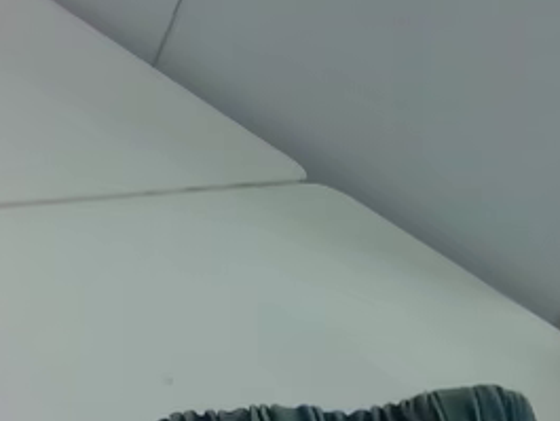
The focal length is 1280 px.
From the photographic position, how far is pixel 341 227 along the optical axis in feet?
2.821

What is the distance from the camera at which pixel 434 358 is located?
716 millimetres

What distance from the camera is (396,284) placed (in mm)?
806

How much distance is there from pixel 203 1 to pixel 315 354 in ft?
1.443

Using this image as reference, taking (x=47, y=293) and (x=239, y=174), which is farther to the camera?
(x=239, y=174)

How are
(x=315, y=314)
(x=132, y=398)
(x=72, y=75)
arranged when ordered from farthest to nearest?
(x=72, y=75)
(x=315, y=314)
(x=132, y=398)

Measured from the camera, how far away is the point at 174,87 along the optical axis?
100.3 centimetres

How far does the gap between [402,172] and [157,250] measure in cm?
31.1

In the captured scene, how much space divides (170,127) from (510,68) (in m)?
0.239

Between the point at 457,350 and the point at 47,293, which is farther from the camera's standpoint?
the point at 457,350

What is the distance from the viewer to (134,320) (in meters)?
0.594

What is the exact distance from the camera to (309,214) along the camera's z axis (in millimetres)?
859

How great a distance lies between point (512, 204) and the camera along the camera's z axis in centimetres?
91.2

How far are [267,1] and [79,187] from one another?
32.2 cm

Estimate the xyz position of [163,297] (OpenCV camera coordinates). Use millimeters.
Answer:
(-57, 43, 633)

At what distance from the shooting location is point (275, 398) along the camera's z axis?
0.586 m

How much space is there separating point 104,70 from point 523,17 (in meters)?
0.304

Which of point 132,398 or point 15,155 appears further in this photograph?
point 15,155

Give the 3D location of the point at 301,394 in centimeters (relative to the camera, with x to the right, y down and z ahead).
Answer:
(1.0, 8.6, 60.0)

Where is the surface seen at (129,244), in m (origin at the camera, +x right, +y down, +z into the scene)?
(-0.079, 0.018, 0.673)

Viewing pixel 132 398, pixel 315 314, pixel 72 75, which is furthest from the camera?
pixel 72 75

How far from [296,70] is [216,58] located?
0.236 ft

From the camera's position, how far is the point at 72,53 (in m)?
0.956
